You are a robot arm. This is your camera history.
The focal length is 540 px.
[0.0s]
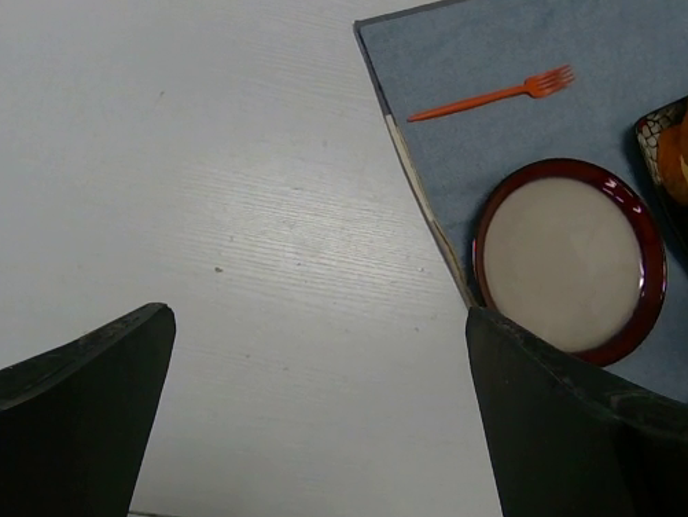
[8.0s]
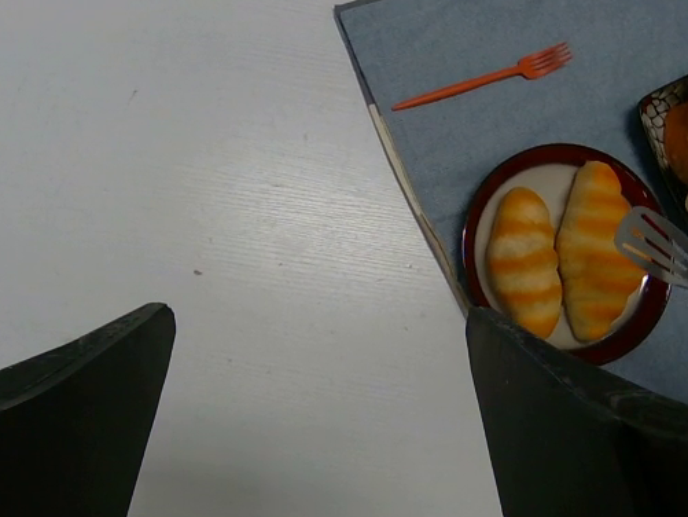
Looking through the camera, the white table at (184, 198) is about 471 millimetres away.
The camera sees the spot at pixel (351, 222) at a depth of 487 millimetres.
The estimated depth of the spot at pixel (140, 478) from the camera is 442 millimetres.
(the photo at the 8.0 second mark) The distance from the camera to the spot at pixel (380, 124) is 497 millimetres.
